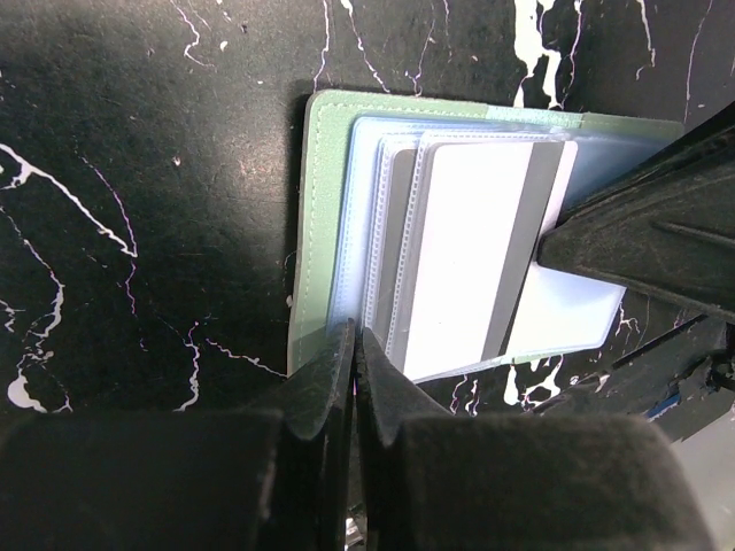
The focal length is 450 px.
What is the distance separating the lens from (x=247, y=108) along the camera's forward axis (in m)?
0.11

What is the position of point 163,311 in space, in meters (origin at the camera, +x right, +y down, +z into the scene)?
(-0.054, 0.009, 0.124)

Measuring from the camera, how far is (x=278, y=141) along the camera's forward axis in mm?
119

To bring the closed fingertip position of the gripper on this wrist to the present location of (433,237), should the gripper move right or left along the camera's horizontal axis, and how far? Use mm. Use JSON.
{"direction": "right", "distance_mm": 25}

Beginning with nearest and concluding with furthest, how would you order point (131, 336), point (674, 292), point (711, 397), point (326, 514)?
point (326, 514) < point (131, 336) < point (674, 292) < point (711, 397)

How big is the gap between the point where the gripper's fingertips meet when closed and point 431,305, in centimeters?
2.8

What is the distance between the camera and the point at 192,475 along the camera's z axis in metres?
0.03

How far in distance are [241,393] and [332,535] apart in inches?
3.12

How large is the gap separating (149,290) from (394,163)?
0.07 metres

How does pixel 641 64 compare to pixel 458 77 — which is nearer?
pixel 458 77

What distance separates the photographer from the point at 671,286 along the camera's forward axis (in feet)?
0.48

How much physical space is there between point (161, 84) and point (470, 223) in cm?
9.4

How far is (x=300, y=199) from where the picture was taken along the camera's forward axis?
127 millimetres

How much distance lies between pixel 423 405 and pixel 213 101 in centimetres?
8.5

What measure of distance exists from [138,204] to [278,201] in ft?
0.12

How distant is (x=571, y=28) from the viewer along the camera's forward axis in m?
0.15

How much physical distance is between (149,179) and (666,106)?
0.650 ft

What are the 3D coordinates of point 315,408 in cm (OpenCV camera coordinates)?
(-0.8, 2.3, 7.9)

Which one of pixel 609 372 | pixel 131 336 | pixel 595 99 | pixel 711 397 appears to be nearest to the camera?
pixel 131 336

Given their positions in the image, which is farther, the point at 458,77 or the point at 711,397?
the point at 711,397

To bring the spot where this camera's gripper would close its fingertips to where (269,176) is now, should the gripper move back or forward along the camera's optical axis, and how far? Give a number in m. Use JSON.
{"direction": "back", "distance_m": 0.027}

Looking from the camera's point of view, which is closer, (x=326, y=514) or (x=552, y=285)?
(x=326, y=514)

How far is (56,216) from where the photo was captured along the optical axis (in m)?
0.10

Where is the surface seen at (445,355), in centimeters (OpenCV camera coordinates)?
(3.1, 2.8, 16.6)

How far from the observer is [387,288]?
143 mm

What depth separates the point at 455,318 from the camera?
0.16 metres

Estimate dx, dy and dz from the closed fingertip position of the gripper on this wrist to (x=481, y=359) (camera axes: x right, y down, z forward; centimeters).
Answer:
(5.0, 1.3, 2.6)
